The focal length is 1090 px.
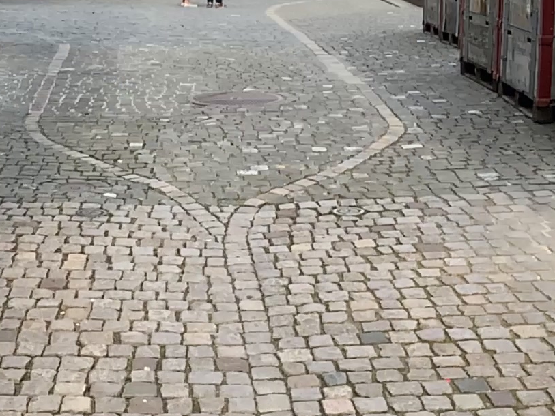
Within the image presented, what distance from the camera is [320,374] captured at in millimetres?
3341

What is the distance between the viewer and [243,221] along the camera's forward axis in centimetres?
486

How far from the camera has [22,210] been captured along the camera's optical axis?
4864mm

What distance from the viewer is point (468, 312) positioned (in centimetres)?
379

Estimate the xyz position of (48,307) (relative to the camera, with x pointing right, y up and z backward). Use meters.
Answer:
(-0.80, -0.35, -3.76)

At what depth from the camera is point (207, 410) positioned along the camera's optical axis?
3.10 metres

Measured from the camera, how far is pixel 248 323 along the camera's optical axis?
3.73 metres

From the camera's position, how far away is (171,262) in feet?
14.1

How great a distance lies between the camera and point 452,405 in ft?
10.2

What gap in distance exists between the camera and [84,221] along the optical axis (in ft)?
15.6
